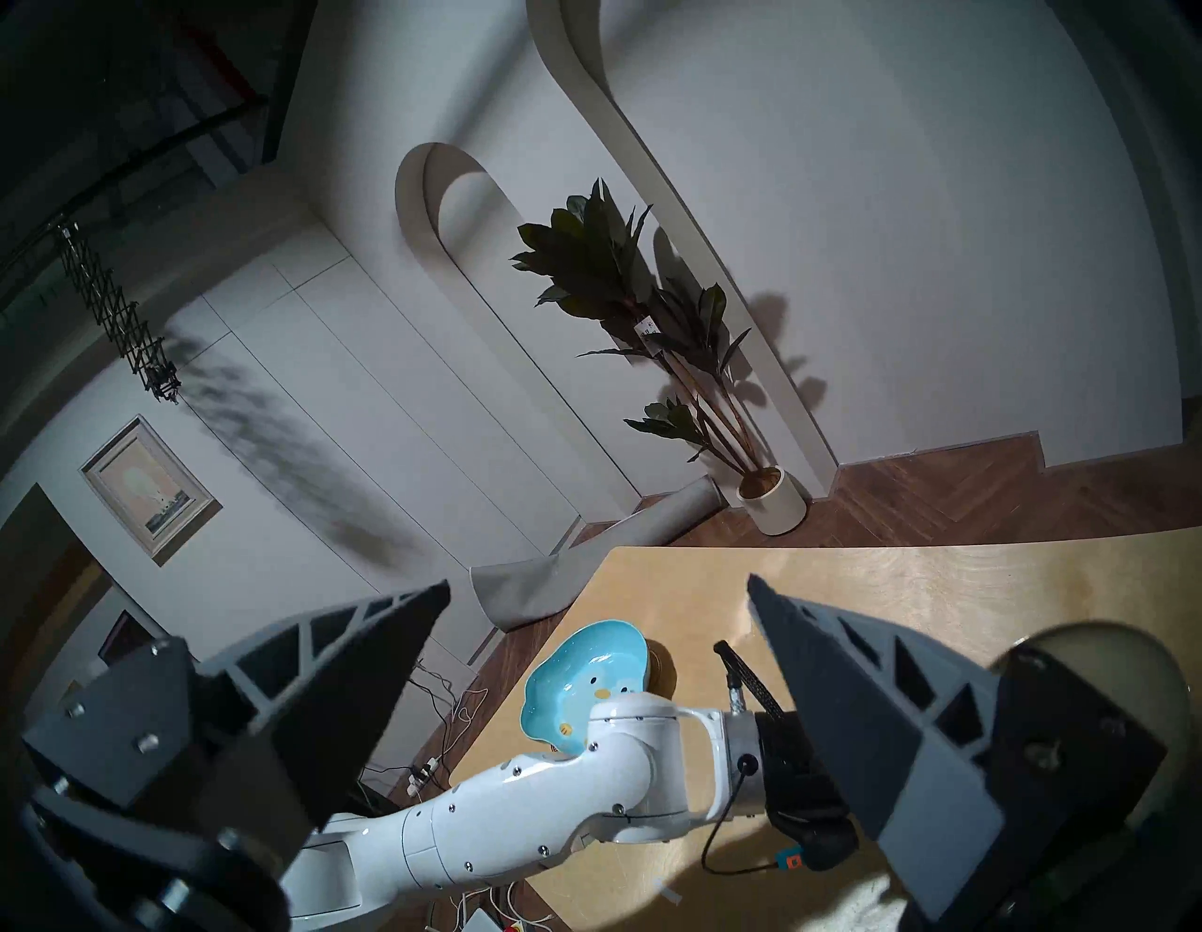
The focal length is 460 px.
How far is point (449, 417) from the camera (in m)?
2.699
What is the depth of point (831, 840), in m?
0.262
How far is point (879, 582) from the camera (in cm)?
56.0
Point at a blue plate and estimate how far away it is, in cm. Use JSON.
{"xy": [598, 664], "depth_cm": 75.3}
